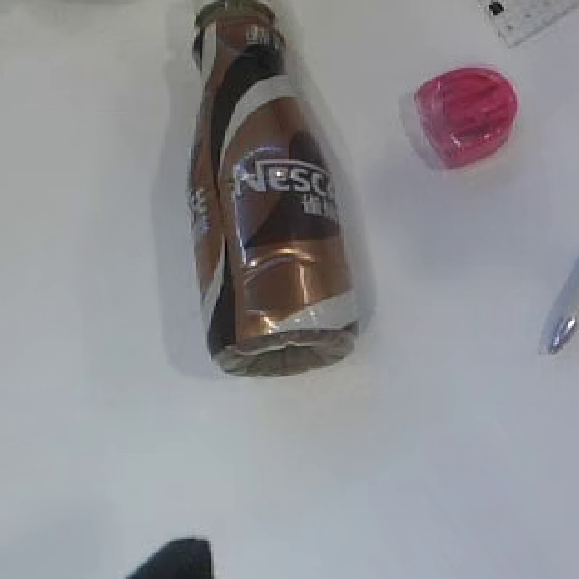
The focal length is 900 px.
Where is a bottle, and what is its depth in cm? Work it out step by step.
Pixel: (279, 306)
Edges: (189, 180), (323, 159)
Apparent span = sqrt((323 - 189)^2 + (180 - 159)^2) = 136 px
Real span ≈ 5.1 cm
Distance from the camera = focal length * real span / apparent span = 900 * 5.1 / 136 = 33.8 cm
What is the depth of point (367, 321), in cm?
38.2
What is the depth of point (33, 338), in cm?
37.5
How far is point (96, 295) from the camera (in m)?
0.38
